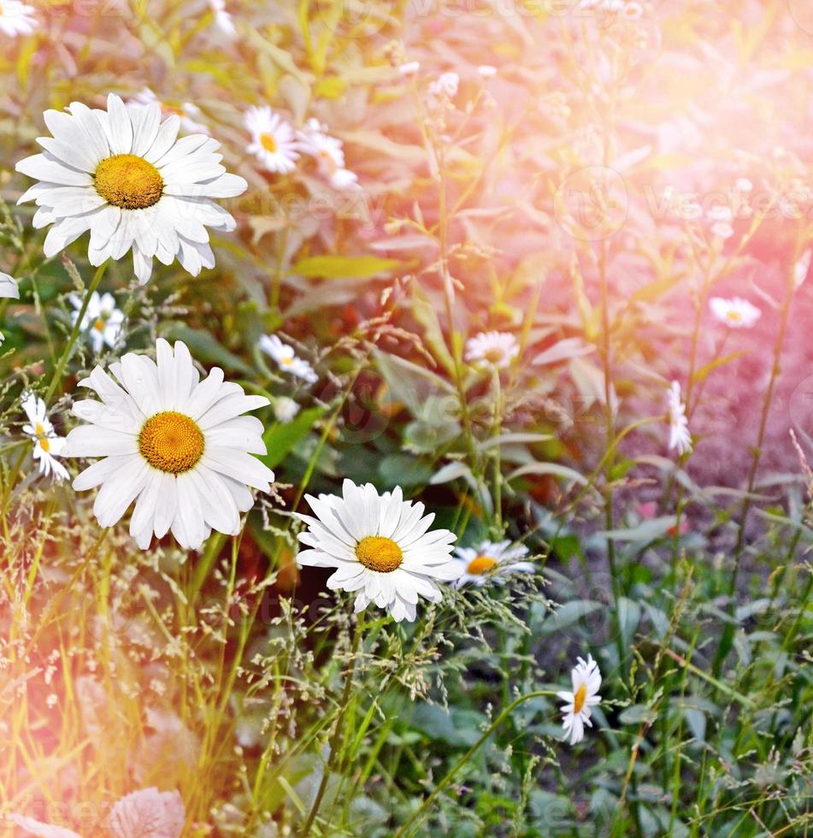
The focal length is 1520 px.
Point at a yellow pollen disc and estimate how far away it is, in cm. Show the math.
Location: (128, 181)
Edges: (96, 172), (162, 191)
Apparent size = sqrt((162 - 96)^2 + (191 - 172)^2) = 69 px
Actual size ≈ 1.9 cm
Depth = focal length * actual size / apparent size = 1520 * 1.9 / 69 = 41.9 cm
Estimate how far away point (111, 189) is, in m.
0.421
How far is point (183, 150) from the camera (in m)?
0.431
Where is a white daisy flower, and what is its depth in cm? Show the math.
Location: (129, 185)
Edges: (21, 160), (233, 220)
Apparent size = sqrt((233 - 21)^2 + (220 - 160)^2) = 220 px
Actual size ≈ 6.1 cm
Depth = focal length * actual size / apparent size = 1520 * 6.1 / 220 = 42.1 cm
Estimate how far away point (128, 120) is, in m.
0.431
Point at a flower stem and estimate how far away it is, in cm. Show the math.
Location: (74, 333)
Edges: (45, 403), (105, 259)
Apparent size = sqrt((105 - 45)^2 + (403 - 259)^2) = 156 px
Actual size ≈ 4.2 cm
Depth = focal length * actual size / apparent size = 1520 * 4.2 / 156 = 40.9 cm
